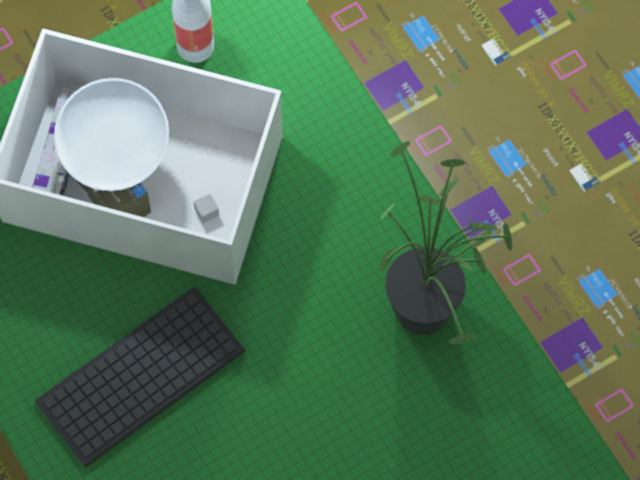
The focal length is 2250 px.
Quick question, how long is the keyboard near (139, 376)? The overall length of the keyboard near (139, 376) works out to 0.30 m.
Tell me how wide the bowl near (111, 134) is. The bowl near (111, 134) measures 0.17 m across.
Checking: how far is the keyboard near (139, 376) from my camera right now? As far as I can tell, the keyboard near (139, 376) is 3.41 m from the camera.
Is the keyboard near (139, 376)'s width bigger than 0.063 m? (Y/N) Y
